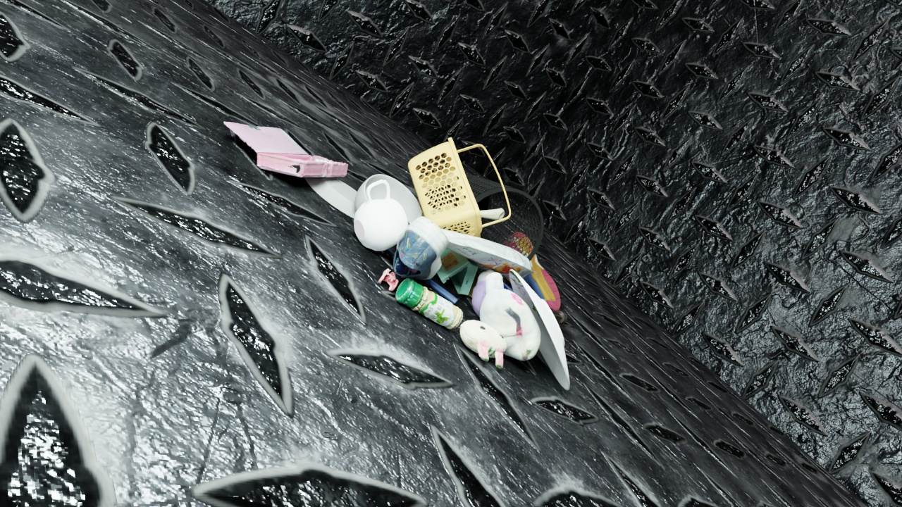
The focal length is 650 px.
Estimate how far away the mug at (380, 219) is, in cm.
111.3
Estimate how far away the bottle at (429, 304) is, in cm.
100.4
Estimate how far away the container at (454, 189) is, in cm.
127.6
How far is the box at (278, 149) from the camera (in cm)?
122.5
